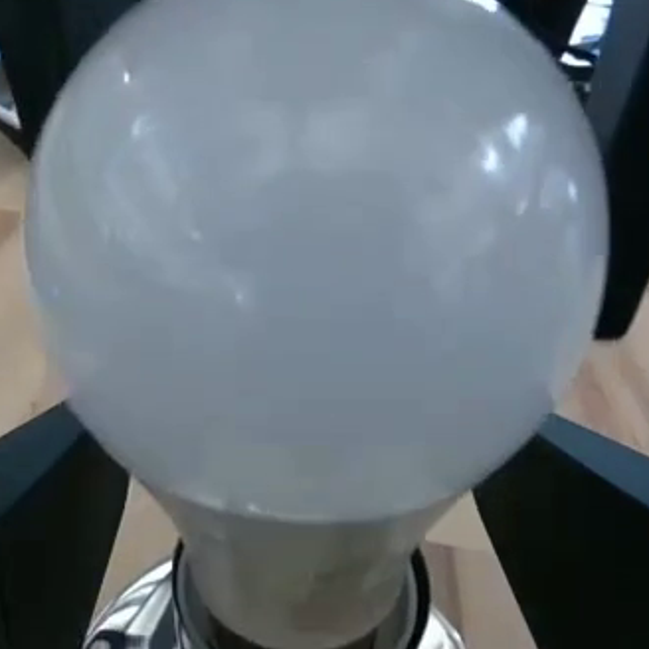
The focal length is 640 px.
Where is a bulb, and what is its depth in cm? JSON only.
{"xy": [317, 216], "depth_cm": 4.9}
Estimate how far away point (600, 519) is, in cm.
7.0
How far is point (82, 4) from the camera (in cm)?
7.8
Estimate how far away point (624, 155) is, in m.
0.065
